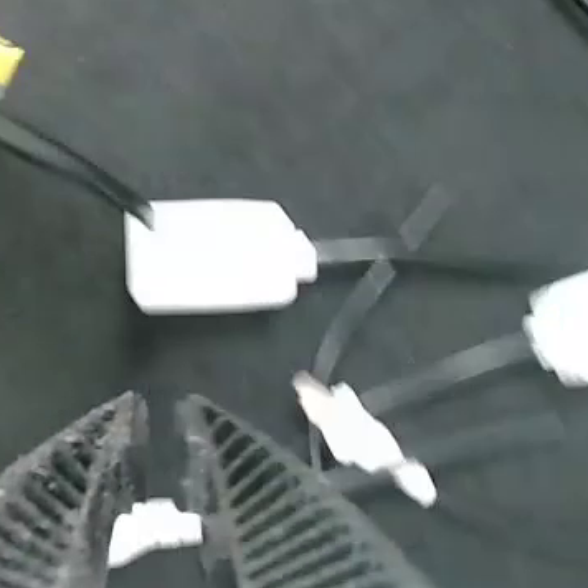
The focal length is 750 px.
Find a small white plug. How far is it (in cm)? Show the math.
Position in the image: (357, 438)
Edge pixels: (297, 374), (420, 504)
Span in pixels = √((420 - 297)² + (504 - 374)²) = 179 px
Actual span ≈ 5.9 cm
Distance = focal length · actual span / span in pixels = 750 · 5.9 / 179 = 24.7 cm
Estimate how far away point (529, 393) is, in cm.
25.2
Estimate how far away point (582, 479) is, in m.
0.249
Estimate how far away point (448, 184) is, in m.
0.258
